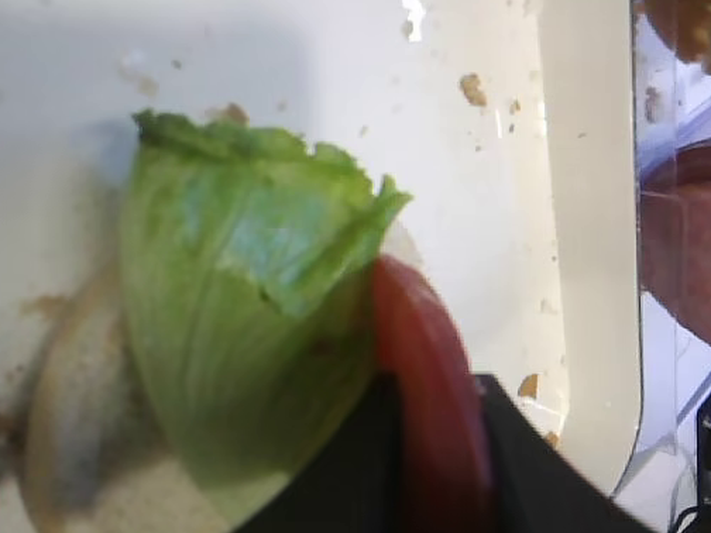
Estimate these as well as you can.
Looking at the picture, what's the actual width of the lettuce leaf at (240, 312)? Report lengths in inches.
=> I'd estimate 1.7 inches.
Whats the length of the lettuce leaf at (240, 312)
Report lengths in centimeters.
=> My estimate is 6.3 centimeters.
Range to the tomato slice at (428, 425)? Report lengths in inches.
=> The tomato slice at (428, 425) sits about 3.7 inches away.
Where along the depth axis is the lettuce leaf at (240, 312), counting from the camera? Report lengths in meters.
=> The lettuce leaf at (240, 312) sits about 0.108 meters away.
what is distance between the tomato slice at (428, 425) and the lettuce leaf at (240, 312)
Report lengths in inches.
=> Approximately 1.4 inches.
